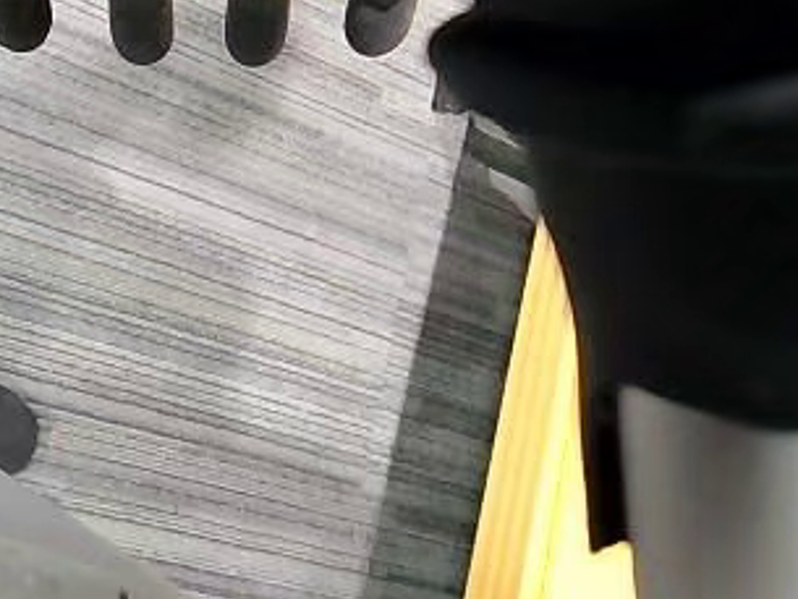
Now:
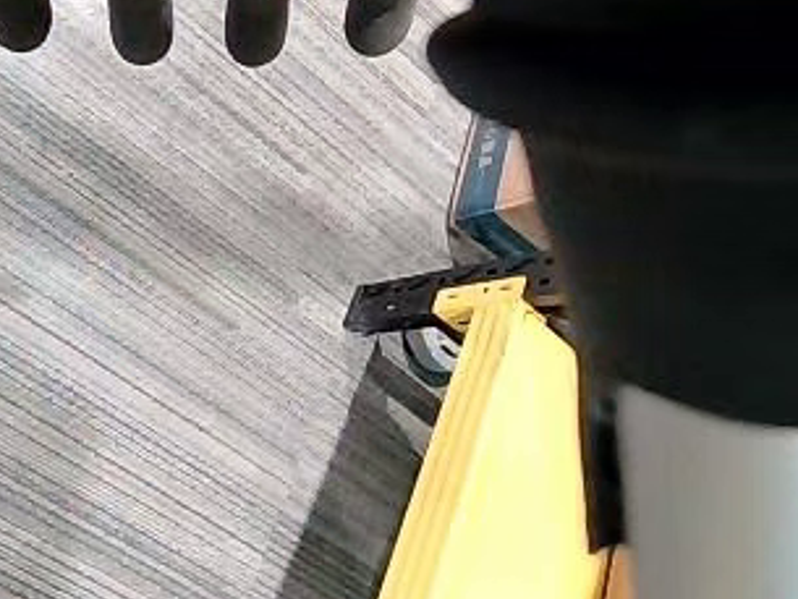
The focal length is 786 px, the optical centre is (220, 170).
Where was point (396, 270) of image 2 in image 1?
hidden
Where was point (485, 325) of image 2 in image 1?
hidden
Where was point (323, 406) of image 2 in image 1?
[424, 193]
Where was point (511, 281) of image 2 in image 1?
hidden
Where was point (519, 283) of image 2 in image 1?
hidden
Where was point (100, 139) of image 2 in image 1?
out of view
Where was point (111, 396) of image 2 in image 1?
[214, 225]
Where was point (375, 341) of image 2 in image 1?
[468, 120]
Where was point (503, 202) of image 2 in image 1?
out of view
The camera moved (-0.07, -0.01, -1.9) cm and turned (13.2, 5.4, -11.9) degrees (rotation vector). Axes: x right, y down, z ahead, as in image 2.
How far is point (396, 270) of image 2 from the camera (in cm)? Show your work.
Match in image 1: hidden, so can't triangulate
Depth by eye ≈ 80.0 cm
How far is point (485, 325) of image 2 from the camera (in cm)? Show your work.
Match in image 1: hidden, so can't triangulate
Depth by eye ≈ 60.8 cm
